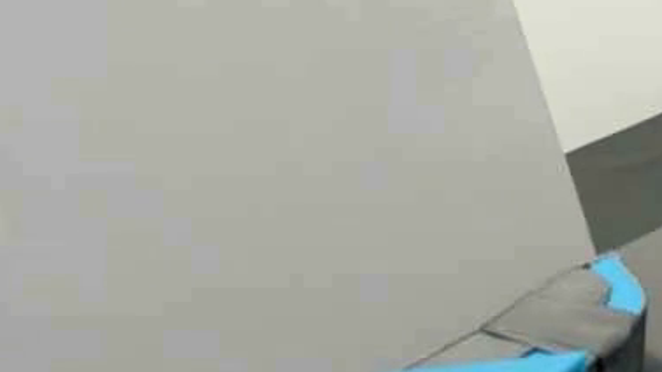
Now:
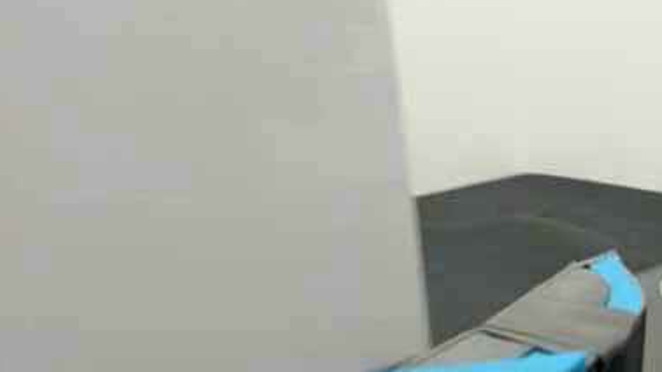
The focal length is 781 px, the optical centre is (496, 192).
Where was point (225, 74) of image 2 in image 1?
[344, 36]
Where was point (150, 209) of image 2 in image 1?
[304, 173]
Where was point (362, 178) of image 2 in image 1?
[495, 109]
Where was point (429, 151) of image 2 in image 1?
[606, 90]
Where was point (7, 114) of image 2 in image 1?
[167, 110]
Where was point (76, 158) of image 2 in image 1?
[231, 138]
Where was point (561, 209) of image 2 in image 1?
out of view
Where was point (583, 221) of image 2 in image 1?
out of view
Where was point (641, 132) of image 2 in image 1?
out of view
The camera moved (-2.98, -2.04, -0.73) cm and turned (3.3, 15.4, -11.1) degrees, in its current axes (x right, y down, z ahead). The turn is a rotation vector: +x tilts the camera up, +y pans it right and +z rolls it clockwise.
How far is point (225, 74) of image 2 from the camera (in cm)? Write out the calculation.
In image 1: (344, 36)
Lens distortion: small
Without the rotation = (344, 36) rotated by (-3.3, -15.4, 11.1) degrees = (145, 21)
Shift in x = 145 − 225 = -80 px
Pixels from centre = 145 − 496 = -351 px
Depth = (focal length × move right − pixels from centre × move ahead) / shift = (781 × (-2.98) − (-351) × (-0.73)) / (-80) = (-2327.38 − 256.23) / (-80) = -2583.61 / (-80) = 32.3 cm
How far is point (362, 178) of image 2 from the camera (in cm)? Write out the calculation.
In image 1: (495, 109)
Lens distortion: small
Without the rotation = (495, 109) rotated by (-3.3, -15.4, 11.1) degrees = (294, 133)
Shift in x = 294 − 362 = -68 px
Pixels from centre = 294 − 496 = -202 px
Depth = (focal length × move right − pixels from centre × move ahead) / shift = (781 × (-2.98) − (-202) × (-0.73)) / (-68) = (-2327.38 − 147.46) / (-68) = -2474.84 / (-68) = 36.4 cm
